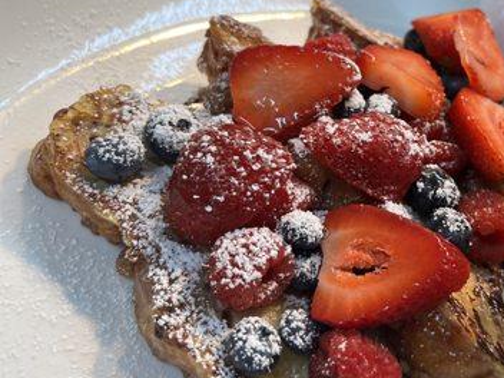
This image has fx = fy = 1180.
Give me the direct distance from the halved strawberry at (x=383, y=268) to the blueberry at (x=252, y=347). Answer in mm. Close to 38 mm.
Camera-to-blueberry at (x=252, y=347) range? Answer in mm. 290 mm or so.
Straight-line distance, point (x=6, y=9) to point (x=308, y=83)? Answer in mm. Straight line: 95 mm.
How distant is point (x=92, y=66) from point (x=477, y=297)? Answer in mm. ~138 mm
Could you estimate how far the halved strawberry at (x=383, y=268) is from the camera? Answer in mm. Roughly 300 mm from the viewpoint.
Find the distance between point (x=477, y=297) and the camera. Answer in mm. Roughly 323 mm.
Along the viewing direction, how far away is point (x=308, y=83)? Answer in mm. Point (x=308, y=83) sits about 329 mm away.
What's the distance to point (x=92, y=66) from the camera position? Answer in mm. Looks like 363 mm.
